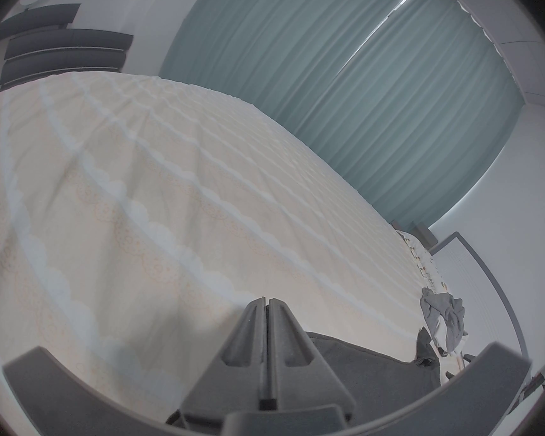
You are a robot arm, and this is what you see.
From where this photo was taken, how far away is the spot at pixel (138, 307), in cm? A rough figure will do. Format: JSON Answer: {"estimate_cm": 7}
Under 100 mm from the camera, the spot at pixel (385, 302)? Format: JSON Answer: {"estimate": false}
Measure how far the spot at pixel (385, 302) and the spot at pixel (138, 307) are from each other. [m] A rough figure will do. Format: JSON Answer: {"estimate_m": 0.37}
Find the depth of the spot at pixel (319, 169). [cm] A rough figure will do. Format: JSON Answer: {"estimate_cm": 71}
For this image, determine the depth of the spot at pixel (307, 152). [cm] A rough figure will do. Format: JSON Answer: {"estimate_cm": 84}
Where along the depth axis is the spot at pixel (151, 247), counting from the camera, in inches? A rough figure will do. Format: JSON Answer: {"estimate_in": 4}
